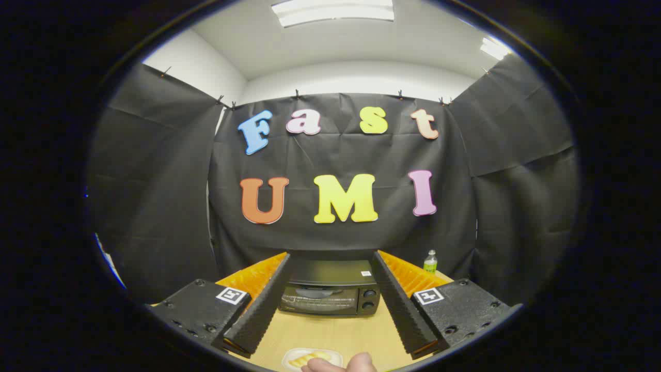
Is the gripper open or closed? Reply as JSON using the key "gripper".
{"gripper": "open"}
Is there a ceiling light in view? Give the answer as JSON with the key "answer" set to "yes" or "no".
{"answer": "yes"}
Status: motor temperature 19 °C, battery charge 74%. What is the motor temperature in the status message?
The motor temperature is 19 °C.
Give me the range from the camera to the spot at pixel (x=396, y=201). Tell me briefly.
Looks like 910 millimeters.
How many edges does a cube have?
A cube has 12 edges.
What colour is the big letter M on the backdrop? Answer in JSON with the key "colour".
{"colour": "yellow"}
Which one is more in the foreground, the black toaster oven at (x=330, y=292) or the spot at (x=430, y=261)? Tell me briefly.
The black toaster oven is closer to the camera.
